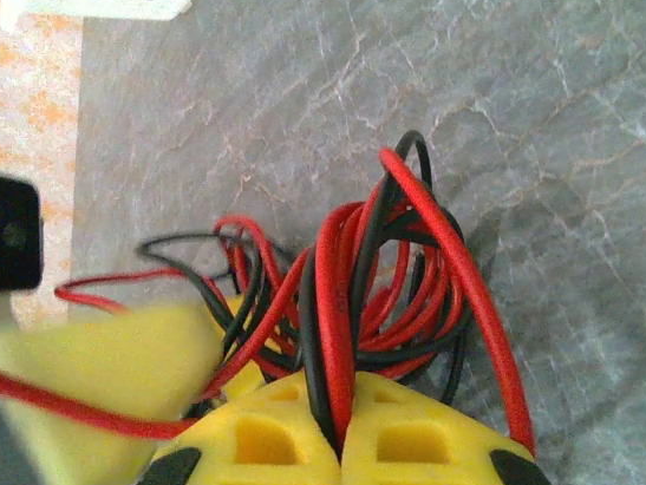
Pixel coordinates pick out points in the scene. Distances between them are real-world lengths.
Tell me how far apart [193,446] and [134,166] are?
39.4 centimetres

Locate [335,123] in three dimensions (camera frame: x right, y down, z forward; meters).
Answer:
(0.006, -0.052, 0.200)

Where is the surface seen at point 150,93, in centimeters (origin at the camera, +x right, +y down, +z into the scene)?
(-14.6, -12.6, 39.3)

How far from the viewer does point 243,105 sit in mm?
265

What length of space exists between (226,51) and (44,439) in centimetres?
25.7

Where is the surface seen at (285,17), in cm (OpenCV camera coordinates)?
(-2.0, -11.7, 23.5)

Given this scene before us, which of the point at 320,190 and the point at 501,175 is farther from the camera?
the point at 320,190

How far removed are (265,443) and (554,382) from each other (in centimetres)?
8.8

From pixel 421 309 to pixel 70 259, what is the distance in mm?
581

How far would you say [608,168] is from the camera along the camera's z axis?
114 millimetres

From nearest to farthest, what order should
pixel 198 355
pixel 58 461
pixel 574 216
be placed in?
pixel 58 461, pixel 198 355, pixel 574 216

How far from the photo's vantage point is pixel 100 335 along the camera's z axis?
90 mm

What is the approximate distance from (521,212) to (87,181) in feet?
1.767

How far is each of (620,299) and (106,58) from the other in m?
0.559

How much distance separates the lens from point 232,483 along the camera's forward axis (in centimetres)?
6.0

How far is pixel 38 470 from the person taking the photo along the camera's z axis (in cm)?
7.9

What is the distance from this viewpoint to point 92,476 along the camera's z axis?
8.0cm

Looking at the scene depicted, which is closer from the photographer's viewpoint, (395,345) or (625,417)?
(625,417)

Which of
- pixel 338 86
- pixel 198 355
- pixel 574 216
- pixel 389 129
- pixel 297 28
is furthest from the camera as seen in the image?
pixel 297 28

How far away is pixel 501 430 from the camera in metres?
0.135

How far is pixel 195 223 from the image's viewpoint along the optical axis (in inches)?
12.16

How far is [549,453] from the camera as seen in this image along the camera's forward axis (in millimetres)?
124

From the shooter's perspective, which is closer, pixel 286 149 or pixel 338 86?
pixel 338 86
